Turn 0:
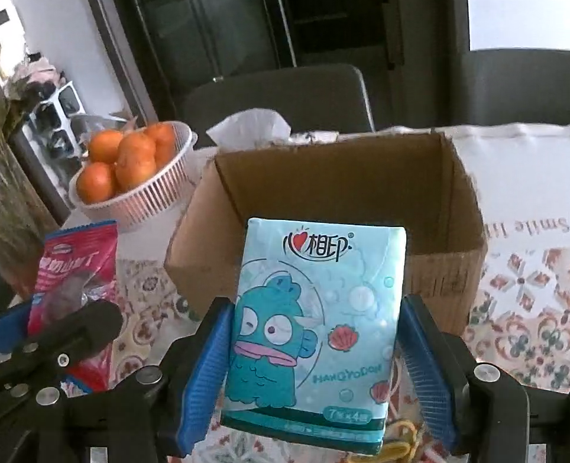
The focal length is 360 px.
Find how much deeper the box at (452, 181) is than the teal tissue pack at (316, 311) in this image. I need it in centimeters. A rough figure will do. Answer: 19
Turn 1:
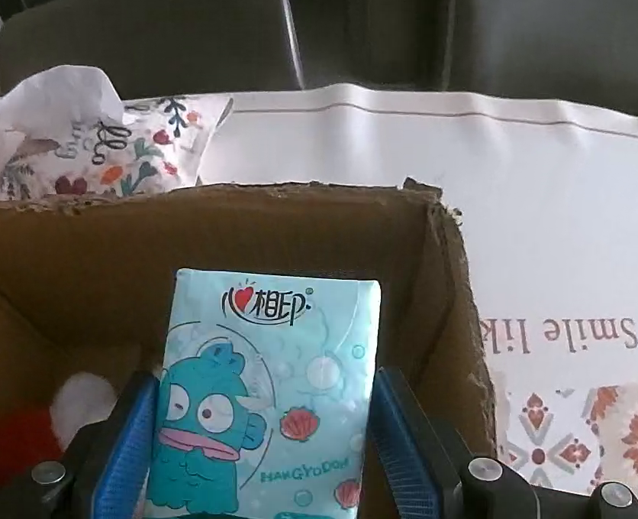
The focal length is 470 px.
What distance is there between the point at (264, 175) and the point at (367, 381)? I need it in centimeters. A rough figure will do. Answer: 30
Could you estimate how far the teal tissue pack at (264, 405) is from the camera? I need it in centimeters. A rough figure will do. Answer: 10
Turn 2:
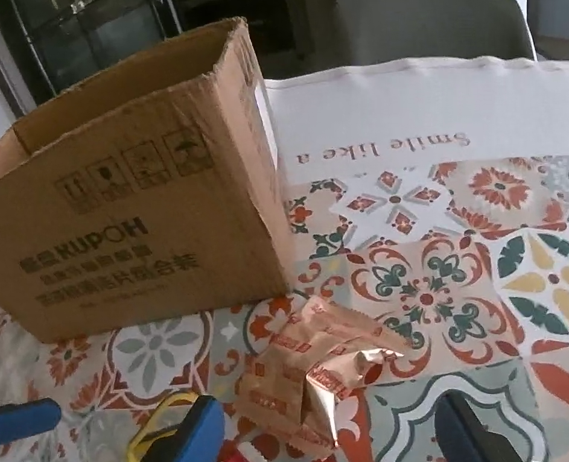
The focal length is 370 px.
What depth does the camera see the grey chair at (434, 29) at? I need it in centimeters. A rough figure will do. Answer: 54
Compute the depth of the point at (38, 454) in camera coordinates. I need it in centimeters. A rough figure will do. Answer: 20
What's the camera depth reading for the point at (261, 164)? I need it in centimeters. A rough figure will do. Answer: 20
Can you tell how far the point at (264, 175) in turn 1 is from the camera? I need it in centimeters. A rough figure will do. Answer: 38
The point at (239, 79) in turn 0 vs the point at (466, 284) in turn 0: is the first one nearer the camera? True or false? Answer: false
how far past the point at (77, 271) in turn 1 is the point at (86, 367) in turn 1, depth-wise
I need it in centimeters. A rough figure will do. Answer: 7
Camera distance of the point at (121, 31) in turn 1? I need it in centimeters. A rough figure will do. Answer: 42
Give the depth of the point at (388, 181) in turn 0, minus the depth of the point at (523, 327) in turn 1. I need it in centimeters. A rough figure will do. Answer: 5
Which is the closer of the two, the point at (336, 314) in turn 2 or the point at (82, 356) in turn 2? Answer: point at (336, 314) in turn 2
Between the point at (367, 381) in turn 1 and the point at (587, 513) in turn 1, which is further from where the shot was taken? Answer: point at (367, 381) in turn 1
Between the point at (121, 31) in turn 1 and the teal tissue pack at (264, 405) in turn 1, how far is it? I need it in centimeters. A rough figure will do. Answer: 47
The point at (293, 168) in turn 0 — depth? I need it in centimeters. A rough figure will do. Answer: 36
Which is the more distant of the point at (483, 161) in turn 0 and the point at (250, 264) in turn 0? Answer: point at (483, 161) in turn 0
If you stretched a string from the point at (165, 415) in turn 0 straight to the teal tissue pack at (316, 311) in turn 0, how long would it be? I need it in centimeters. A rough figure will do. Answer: 5
